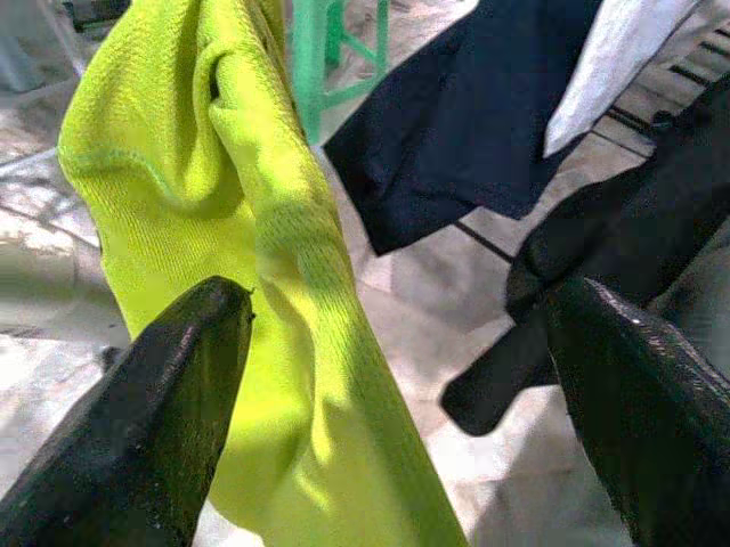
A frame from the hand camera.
(1) Looking at this photo, what's the depth of point (607, 368)?
Solution: 77 mm
(2) I'd like the distance from the camera to point (153, 425).
Solution: 59 mm
(3) Point (646, 488) closer than point (439, 277)? Yes or no?
Solution: Yes
(4) How far apart are point (407, 490) and point (607, 368) in real space, point to point?
Solution: 43 mm
